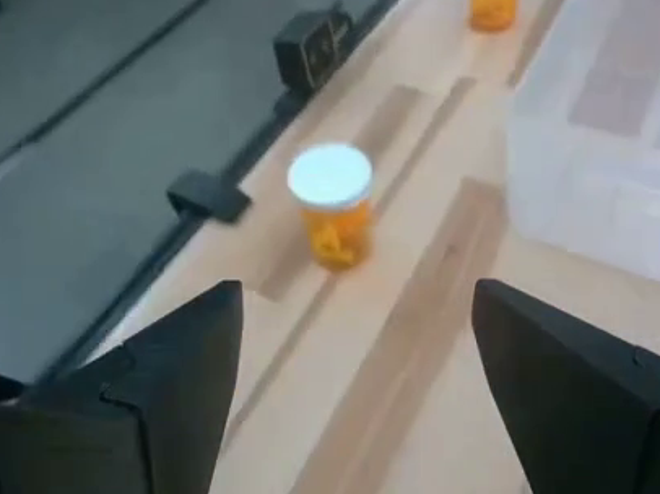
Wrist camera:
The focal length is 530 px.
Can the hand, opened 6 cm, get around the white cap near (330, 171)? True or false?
true
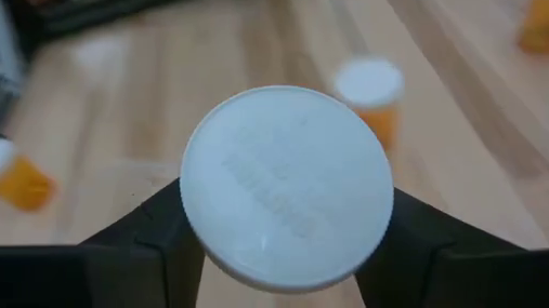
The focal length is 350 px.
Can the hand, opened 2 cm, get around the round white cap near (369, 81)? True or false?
false
